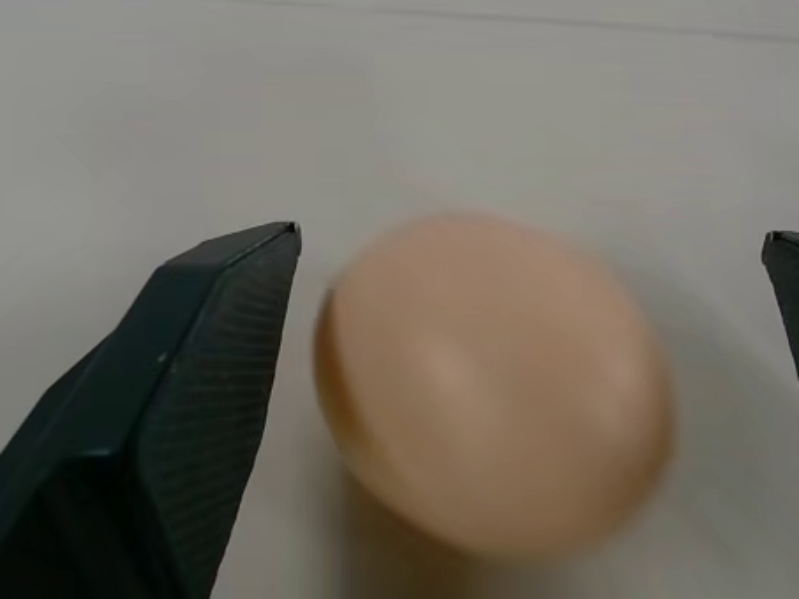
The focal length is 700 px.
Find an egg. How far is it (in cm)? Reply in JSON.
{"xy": [491, 381], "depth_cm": 8.5}
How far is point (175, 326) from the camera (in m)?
0.065
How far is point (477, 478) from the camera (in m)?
0.078
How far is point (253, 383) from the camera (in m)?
0.080
